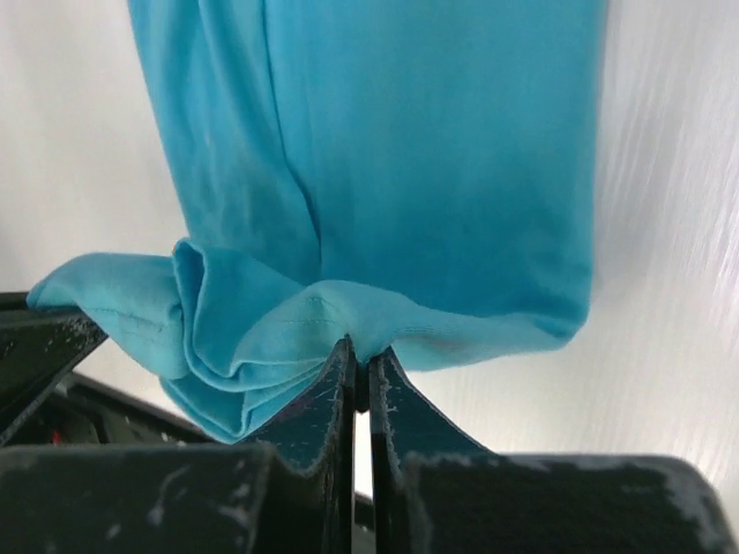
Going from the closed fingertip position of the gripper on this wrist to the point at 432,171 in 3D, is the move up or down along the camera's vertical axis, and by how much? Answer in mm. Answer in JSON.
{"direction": "up", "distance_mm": 63}

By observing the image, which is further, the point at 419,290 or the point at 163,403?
the point at 163,403

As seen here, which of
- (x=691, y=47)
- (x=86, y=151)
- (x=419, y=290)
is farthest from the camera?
(x=86, y=151)

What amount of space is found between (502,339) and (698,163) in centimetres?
8.5

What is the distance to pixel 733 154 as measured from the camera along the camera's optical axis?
0.503ft

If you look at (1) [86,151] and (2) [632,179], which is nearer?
(2) [632,179]

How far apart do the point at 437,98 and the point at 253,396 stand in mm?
127

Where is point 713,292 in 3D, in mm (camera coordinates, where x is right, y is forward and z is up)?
(120, 170, -5)

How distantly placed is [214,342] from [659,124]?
0.531ft

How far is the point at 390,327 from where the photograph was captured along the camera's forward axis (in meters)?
0.139

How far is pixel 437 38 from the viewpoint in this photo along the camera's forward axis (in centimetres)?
18.1

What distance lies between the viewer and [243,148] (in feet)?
0.783

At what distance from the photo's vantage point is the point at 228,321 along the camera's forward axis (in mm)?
169

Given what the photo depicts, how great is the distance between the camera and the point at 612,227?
179mm

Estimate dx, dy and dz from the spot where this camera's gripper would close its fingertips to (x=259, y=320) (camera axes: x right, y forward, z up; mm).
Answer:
(-33, 8, 8)

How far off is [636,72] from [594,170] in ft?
0.108

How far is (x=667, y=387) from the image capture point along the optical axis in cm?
19.0

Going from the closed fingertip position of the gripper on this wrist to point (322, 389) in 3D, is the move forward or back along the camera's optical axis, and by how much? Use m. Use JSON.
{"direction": "back", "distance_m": 0.047}

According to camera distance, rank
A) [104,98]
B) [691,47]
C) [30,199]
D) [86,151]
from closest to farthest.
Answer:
[691,47] < [104,98] < [86,151] < [30,199]

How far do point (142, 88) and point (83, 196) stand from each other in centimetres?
10.3

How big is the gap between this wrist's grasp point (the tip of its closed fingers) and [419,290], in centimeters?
7.4

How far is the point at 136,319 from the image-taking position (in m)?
0.174

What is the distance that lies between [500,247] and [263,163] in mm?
116

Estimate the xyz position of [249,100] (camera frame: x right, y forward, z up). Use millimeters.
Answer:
(-54, 229, 80)

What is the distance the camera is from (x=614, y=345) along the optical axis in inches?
7.65

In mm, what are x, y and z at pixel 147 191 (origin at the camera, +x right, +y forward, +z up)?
(-131, 296, 51)

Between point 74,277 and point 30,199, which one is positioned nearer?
point 74,277
